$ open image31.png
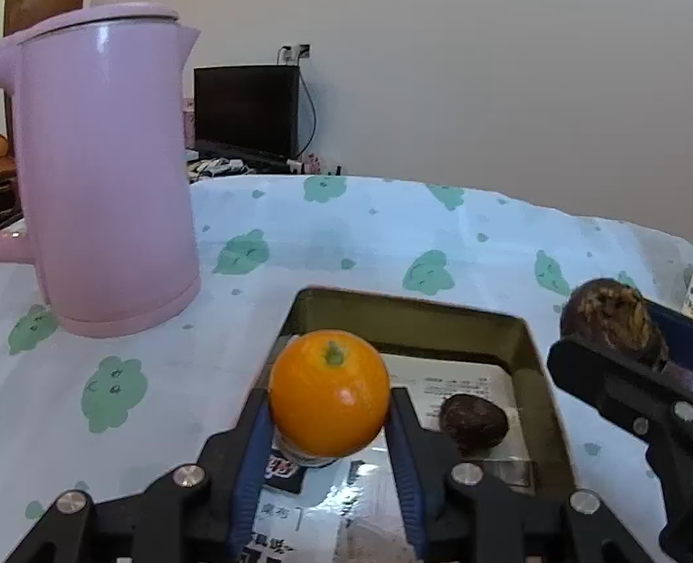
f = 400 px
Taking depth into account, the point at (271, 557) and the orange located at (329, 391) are 10.0 cm apart.
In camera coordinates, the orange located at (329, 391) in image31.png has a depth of 9.8 cm.
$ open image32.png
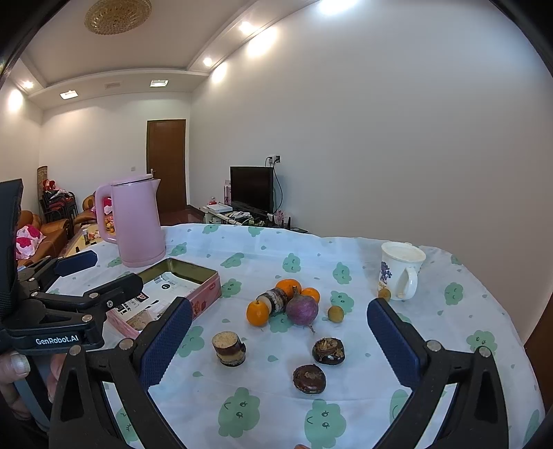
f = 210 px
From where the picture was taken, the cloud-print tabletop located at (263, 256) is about 53.0 cm away.
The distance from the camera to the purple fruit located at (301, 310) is 30.1 cm.
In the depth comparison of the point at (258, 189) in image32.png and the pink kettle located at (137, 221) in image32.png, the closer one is the pink kettle located at (137, 221) in image32.png.
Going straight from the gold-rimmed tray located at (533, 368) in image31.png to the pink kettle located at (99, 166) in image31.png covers 28.9 cm.
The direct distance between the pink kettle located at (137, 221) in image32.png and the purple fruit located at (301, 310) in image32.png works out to 43.6 cm.
